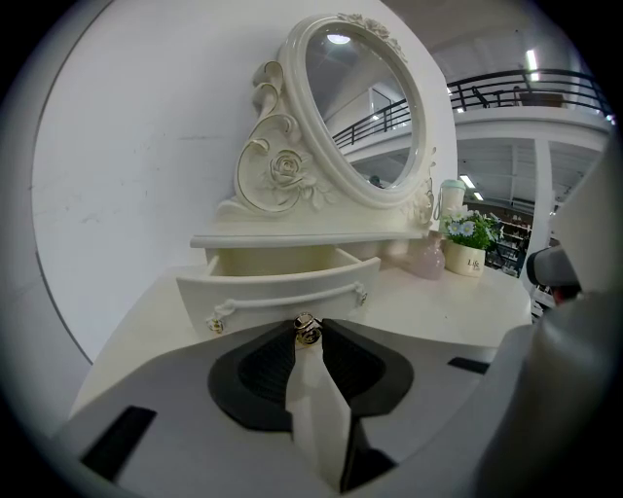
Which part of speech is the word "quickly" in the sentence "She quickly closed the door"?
The word "quickly" is an adverb in that sentence.
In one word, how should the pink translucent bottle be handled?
Gently
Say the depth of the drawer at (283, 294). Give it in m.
The distance from the camera to the drawer at (283, 294) is 0.101 meters.
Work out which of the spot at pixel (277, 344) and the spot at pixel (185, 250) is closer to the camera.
Between the spot at pixel (277, 344) and the spot at pixel (185, 250), the one closer to the camera is the spot at pixel (277, 344).
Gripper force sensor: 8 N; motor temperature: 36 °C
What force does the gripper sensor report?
8 N
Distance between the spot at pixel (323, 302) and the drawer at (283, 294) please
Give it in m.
The drawer at (283, 294) lies at a distance from the spot at pixel (323, 302) of about 0.033 meters.
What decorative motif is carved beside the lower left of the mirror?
A carved rose with leaves and scrollwork decorates that area.
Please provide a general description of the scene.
A wide-angle view shows an off-white vanity with an ornate oval mirror and an open drawer, placed against a white wall. Several small items, including a pot of flowers, stand on the right side of its surface. A large indoor space with an upper railing is visible in the background, and a gripper occupies the foreground.
